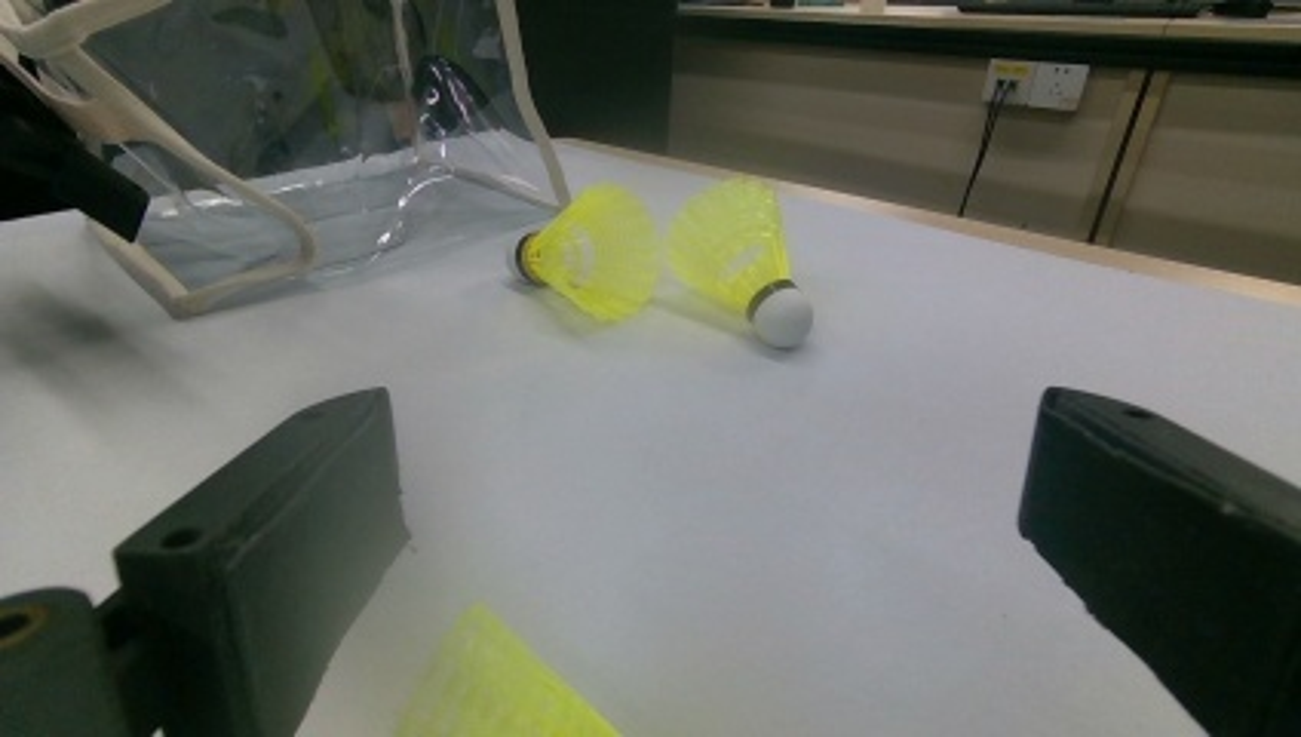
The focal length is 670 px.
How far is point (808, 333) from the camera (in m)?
0.297
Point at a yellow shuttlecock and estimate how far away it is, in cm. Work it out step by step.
Location: (728, 262)
Endpoints: (693, 285), (786, 255)
Span in the image = √((786 − 693)² + (285 − 255)²) = 98 px
Physical span ≈ 4.7 cm
Depth = focal length × physical span / span in the image = 670 × 4.7 / 98 = 32.1 cm
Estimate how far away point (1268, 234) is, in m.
1.183
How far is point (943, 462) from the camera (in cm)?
23.0
